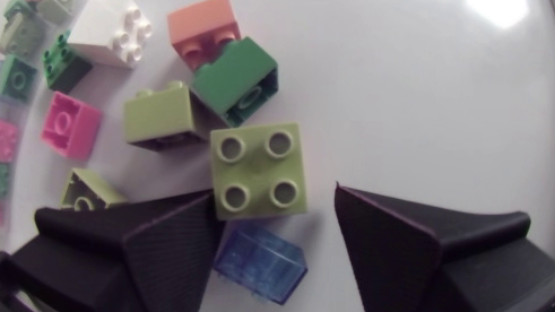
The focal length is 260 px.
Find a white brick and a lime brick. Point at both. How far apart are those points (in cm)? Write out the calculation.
White brick: pixel (116, 32), depth ~ 10.8 cm
Lime brick: pixel (257, 171), depth ~ 8.0 cm
Gap in the image plane ~ 10.1 cm
Depth gap = 10.8 - 8.0 = 2.8 cm
Straight-line distance = sqrt(gap in the image plane**2 + depth gap**2) = sqrt(10.1**2 + 2.8**2) = 10.5 cm
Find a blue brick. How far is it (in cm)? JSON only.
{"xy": [259, 262], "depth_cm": 8.4}
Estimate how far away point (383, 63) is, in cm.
13.3
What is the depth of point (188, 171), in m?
0.121
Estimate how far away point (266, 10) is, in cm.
14.0
